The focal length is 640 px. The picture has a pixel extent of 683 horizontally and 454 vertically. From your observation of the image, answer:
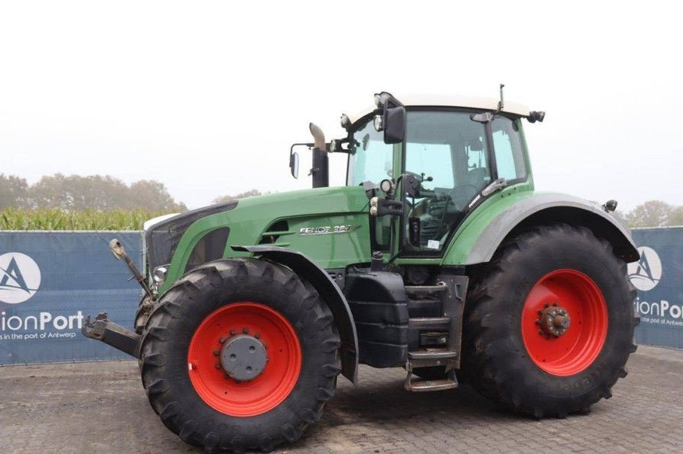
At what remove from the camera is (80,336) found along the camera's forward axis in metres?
8.47

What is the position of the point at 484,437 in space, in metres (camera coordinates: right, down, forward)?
(1.07, 1.57, 4.77)

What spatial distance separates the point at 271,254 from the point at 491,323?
1.80 m

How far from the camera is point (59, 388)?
6.90 meters

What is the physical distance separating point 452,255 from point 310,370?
159 cm

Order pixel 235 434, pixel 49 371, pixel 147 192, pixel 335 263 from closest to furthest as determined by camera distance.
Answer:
1. pixel 235 434
2. pixel 335 263
3. pixel 49 371
4. pixel 147 192

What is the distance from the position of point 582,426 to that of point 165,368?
3.22 metres

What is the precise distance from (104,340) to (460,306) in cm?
280

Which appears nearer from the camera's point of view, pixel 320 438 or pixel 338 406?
pixel 320 438

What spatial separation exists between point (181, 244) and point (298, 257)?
1.12m

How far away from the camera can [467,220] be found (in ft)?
18.0

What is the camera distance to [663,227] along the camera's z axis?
28.8 ft

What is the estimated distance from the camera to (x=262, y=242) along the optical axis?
515 cm

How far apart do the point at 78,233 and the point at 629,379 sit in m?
7.00

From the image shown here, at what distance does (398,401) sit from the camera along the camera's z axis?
592 centimetres

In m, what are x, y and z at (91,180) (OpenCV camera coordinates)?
(-14.64, -2.74, 37.35)

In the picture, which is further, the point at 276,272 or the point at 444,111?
the point at 444,111

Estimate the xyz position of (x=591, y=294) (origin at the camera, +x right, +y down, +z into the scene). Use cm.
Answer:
(216, 59, 552)

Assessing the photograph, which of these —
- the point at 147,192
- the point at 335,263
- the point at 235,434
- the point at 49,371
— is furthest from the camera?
the point at 147,192

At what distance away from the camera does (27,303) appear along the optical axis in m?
8.26

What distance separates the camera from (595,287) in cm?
545

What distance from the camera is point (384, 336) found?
16.1 ft
